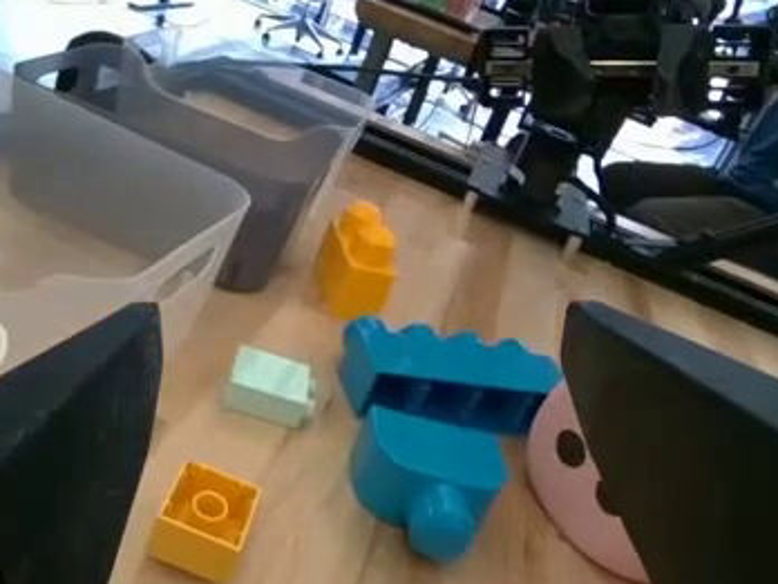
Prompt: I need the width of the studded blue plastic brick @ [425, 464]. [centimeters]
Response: 6.4 centimetres

